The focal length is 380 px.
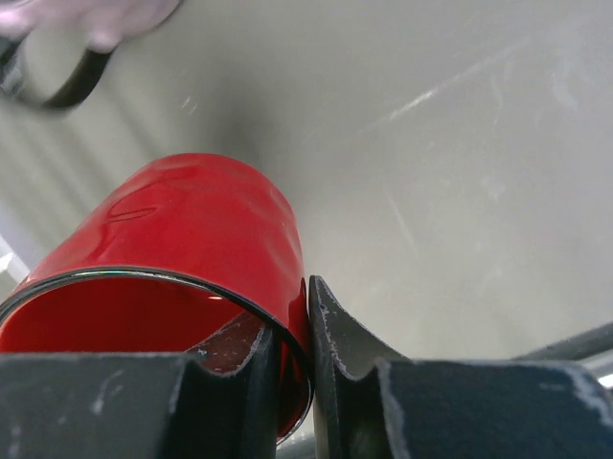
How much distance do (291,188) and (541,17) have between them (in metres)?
0.152

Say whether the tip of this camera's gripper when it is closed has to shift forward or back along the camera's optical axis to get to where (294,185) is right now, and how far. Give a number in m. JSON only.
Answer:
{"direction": "forward", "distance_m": 0.069}

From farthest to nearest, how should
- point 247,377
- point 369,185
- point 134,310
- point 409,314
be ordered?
1. point 409,314
2. point 369,185
3. point 134,310
4. point 247,377

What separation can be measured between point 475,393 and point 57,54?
0.828ft

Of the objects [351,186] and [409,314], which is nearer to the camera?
[351,186]

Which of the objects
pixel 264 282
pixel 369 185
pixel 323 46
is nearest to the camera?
pixel 264 282

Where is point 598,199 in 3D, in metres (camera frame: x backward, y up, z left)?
(-0.209, 0.019, -0.164)

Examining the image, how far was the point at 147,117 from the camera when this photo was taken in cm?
21.0

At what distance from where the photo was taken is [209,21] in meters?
0.192

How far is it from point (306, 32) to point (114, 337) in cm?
16.6

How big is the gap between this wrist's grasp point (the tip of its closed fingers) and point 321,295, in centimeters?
3.2

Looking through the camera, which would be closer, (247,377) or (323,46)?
(247,377)

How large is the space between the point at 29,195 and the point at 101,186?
0.049 m

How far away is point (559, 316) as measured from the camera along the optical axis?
235 mm

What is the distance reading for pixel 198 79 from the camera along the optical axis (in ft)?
0.661

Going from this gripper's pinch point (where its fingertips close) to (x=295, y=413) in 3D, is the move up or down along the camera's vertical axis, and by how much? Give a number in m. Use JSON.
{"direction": "down", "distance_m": 0.033}

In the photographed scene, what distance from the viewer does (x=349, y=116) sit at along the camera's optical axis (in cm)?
20.3

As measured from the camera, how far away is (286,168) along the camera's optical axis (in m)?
0.215

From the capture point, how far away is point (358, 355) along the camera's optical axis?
0.074 meters

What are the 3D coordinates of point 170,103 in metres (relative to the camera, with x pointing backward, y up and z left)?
(-0.207, 0.072, 0.076)

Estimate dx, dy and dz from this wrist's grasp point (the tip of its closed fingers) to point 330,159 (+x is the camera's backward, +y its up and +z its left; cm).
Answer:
(-6.2, 6.2, -1.7)

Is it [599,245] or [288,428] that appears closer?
[288,428]

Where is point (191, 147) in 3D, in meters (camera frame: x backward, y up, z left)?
(-0.214, 0.049, 0.066)

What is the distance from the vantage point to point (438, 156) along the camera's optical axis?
0.207 meters

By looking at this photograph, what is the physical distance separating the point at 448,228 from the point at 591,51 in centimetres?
11.1

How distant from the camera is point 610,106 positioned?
0.192 m

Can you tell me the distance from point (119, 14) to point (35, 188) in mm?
117
